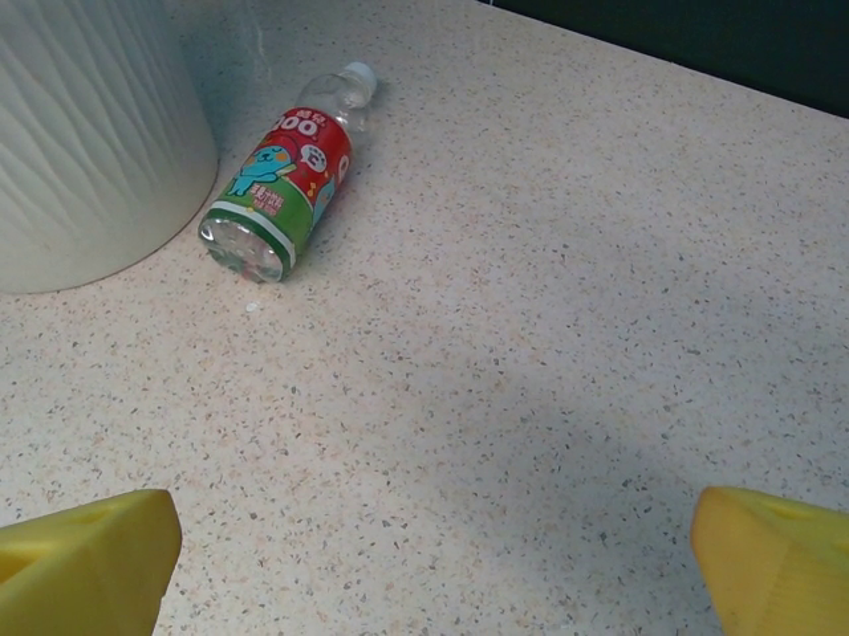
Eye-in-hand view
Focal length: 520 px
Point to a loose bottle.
(285, 180)
